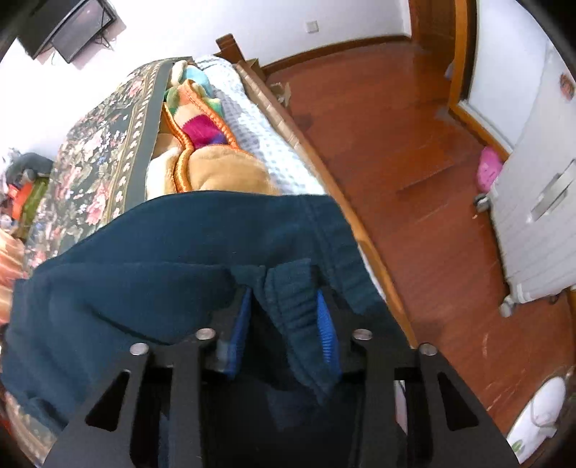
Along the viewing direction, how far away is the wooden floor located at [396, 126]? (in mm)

713

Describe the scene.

A dark gripper holds up a fold of dark blue-green cloth lying on a bed with patterned bedding. Behind it are a tan stuffed toy and other items on the bed. To the right is a reddish-brown floor, with a doorway and a pale cabinet or appliance at the edge.

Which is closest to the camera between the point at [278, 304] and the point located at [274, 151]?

point at [278, 304]

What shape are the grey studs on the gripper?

Round

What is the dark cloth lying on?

The bed

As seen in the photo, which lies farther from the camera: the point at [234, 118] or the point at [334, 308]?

point at [234, 118]

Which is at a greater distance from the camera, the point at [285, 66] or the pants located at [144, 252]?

point at [285, 66]

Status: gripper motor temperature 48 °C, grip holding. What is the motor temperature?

48 °C

